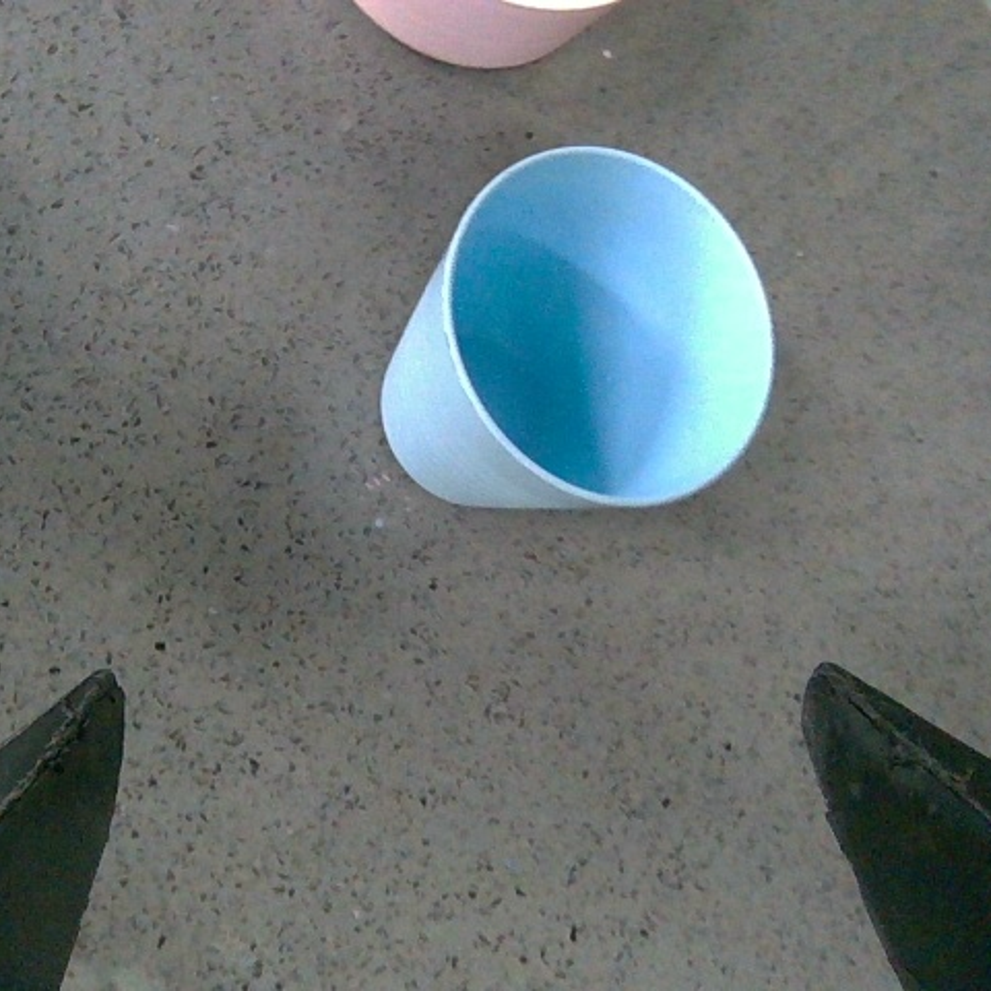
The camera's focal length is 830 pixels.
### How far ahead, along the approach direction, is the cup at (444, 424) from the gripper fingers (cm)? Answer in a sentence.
Along the gripper's pointing direction, the cup at (444, 424) lies ahead of the fingertips by 8.7cm.

